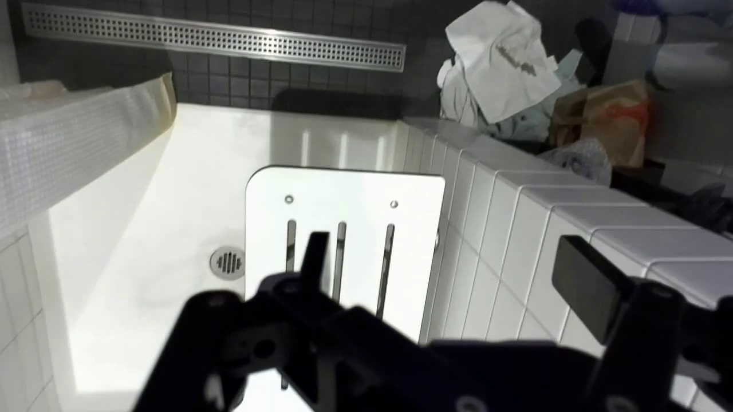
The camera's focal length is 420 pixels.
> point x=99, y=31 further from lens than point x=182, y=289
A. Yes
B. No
B. No
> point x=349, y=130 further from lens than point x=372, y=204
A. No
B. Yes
B. Yes
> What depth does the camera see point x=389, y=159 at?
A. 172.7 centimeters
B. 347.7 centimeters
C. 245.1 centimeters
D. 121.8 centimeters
D. 121.8 centimeters
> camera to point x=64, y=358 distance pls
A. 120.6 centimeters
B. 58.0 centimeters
A. 120.6 centimeters
